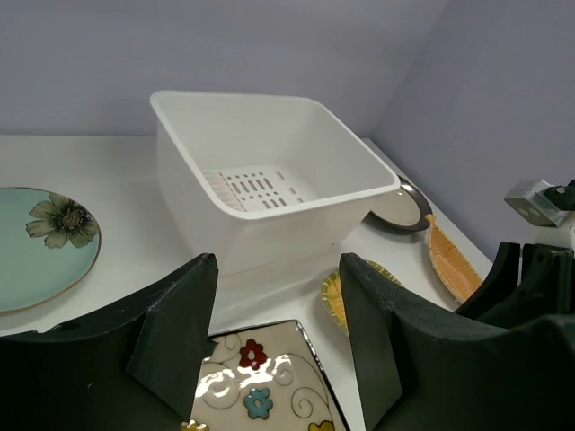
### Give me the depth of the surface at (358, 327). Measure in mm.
about 110 mm

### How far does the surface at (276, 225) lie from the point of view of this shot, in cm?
about 43 cm

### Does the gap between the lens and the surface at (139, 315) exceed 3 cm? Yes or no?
yes

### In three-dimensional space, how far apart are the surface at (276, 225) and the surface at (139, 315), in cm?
about 35 cm

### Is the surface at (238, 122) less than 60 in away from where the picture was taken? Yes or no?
yes

